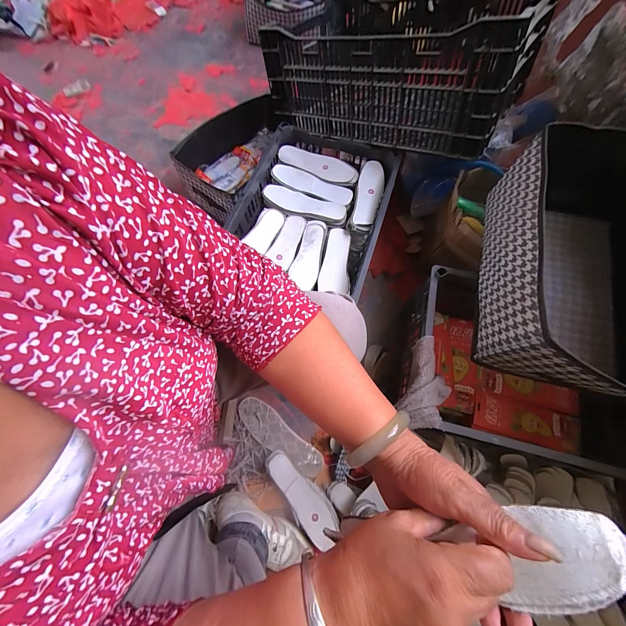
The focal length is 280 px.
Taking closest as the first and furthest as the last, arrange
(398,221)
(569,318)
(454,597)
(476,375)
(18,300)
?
(18,300)
(454,597)
(569,318)
(476,375)
(398,221)

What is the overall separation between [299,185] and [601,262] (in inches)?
28.68

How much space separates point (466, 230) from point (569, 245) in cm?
22.0

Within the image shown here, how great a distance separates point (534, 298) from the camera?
404 millimetres

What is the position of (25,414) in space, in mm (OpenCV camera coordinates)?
(-159, 56, 152)

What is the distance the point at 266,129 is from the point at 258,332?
1.077m

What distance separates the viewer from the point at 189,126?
1.245 meters

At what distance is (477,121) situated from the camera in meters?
0.567

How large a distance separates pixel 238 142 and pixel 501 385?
3.893 ft

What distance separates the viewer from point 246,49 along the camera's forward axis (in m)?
1.469

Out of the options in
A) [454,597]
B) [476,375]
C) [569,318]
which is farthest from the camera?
[476,375]

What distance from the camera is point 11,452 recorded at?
150 mm

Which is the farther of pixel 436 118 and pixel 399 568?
pixel 436 118

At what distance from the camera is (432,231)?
890mm

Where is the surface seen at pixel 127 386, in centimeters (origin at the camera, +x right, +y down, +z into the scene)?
(-12.7, 5.1, 18.9)

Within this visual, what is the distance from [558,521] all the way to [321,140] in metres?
0.872

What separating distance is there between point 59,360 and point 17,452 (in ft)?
0.183

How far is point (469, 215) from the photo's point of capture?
29.78 inches

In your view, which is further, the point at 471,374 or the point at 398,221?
the point at 398,221

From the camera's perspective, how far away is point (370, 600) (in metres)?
0.172

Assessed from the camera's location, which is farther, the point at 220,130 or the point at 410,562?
the point at 220,130

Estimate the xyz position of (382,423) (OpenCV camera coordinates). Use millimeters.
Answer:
(64, 101, 251)

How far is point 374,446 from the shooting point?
244mm
